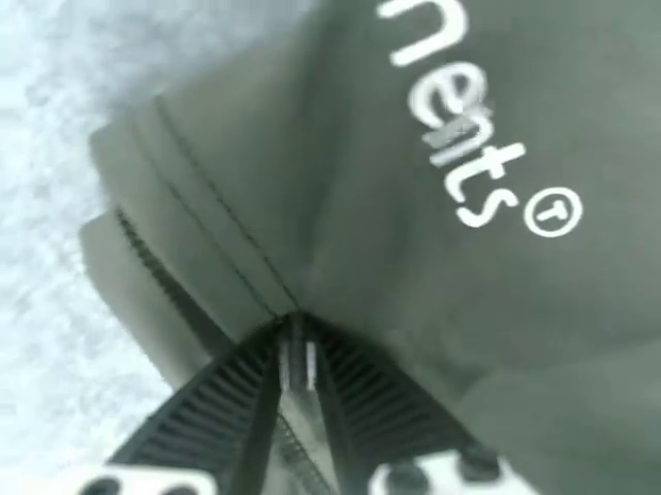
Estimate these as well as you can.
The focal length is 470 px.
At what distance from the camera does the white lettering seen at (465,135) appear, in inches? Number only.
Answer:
3.8
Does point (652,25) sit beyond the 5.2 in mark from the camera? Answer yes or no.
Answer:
No
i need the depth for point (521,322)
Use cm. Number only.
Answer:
11.2
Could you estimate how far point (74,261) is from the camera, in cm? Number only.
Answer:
11.3
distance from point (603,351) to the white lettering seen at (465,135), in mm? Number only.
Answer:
64
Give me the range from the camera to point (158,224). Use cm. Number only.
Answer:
10.2
